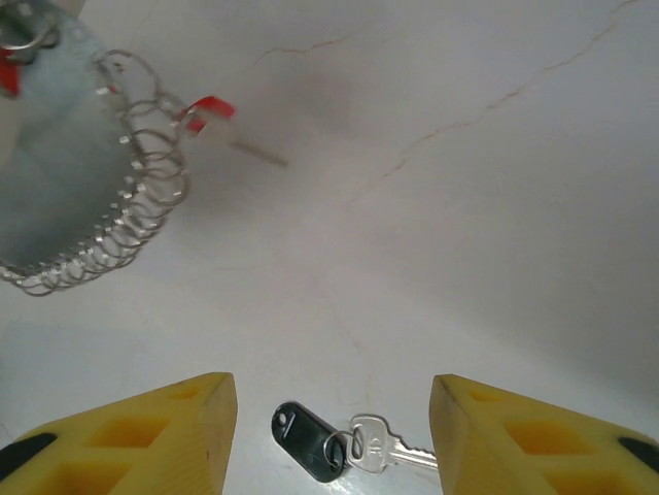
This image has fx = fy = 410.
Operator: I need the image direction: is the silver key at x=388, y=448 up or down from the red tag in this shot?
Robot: Down
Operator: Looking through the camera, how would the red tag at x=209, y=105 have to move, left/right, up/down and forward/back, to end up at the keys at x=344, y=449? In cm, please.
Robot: Right: 10.3 centimetres; down: 21.1 centimetres; back: 13.1 centimetres
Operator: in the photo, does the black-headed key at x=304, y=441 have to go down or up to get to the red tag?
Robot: Up
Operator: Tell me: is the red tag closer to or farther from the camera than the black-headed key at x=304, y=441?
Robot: Farther
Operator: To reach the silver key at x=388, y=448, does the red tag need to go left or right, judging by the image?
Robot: Right
